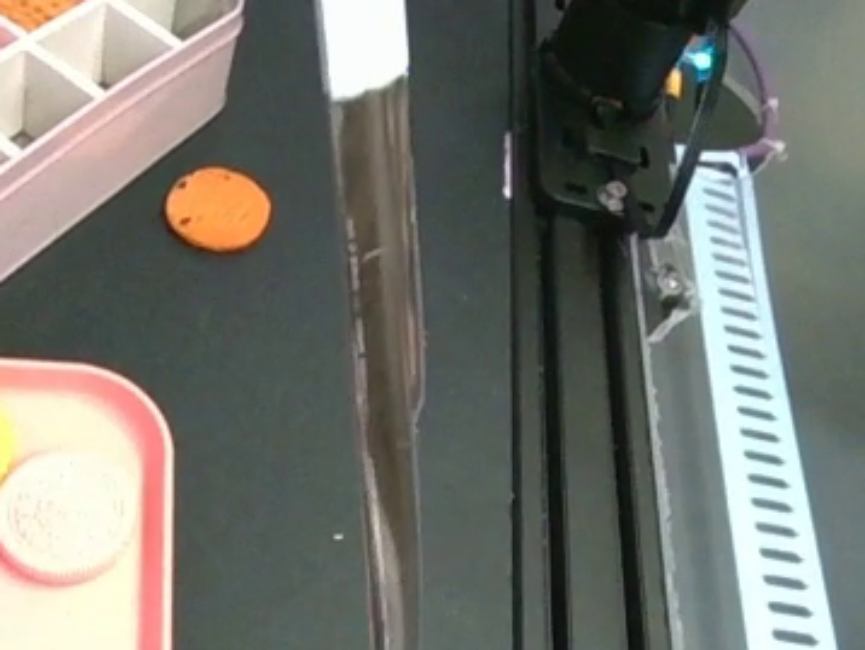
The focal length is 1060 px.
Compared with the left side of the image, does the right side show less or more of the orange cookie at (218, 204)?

less

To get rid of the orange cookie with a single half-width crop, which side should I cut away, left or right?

left

